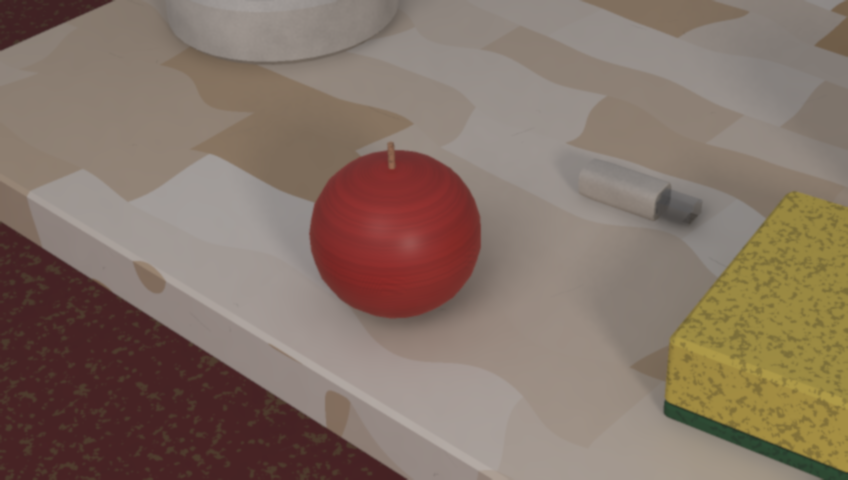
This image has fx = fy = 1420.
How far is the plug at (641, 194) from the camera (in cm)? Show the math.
Actual size ≈ 5.2 cm
Opposite edges: (580, 174), (699, 214)
Apparent size = sqrt((699 - 580)^2 + (214 - 174)^2) = 126 px
Depth = focal length * actual size / apparent size = 1420 * 5.2 / 126 = 58.6 cm
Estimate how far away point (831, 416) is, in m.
0.45
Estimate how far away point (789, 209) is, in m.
0.53
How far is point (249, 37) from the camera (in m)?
0.69
